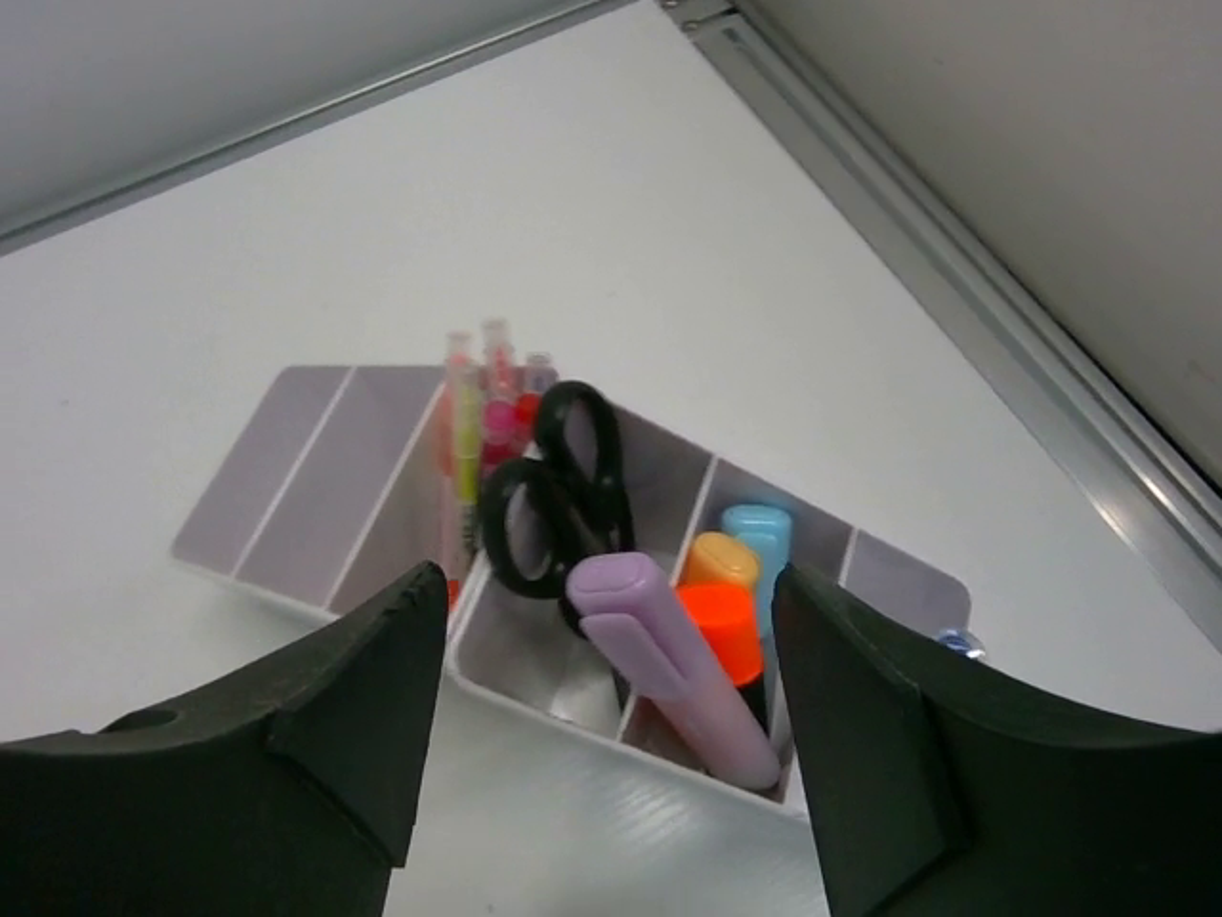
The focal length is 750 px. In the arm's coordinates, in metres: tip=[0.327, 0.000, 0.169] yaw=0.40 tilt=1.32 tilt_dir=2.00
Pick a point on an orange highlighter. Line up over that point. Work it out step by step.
Orange highlighter: pixel (718, 606)
Going straight down, the gripper lands at: (621, 614)
Error right in the image ≈ 0.023 m
Error up in the image ≈ 0.012 m
Image right, in the arm's axes = (cos(yaw), sin(yaw)) = (cos(0.40), sin(0.40)) = (0.921, 0.389)
Image up, in the arm's axes = (-sin(yaw), cos(yaw)) = (-0.389, 0.921)
Move = error right · image right + error up · image up = 0.023 · (0.921, 0.389) + 0.012 · (-0.389, 0.921) = (0.017, 0.020) m
Goal = tip + move = (0.327, 0.000) + (0.017, 0.020) = (0.344, 0.020) m
Distance to move = √(0.017² + 0.020²) = 0.026 m
Lined up already (within 0.02 m)? 0.026 ≥ 0.02, so no
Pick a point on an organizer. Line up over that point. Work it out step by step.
Organizer: pixel (319, 505)
Going straight down, the gripper lands at: (621, 614)
Error right in the image ≈ -0.117 m
Error up in the image ≈ 0.063 m
Image right, in the arm's axes = (cos(yaw), sin(yaw)) = (cos(0.40), sin(0.40)) = (0.921, 0.389)
Image up, in the arm's axes = (-sin(yaw), cos(yaw)) = (-0.389, 0.921)
Move = error right · image right + error up · image up = -0.117 · (0.921, 0.389) + 0.063 · (-0.389, 0.921) = (-0.132, 0.013) m
Goal = tip + move = (0.327, 0.000) + (-0.132, 0.013) = (0.195, 0.013) m
Distance to move = √((-0.132)² + 0.013²) = 0.133 m
Lined up already (within 0.02 m)? 0.133 ≥ 0.02, so no
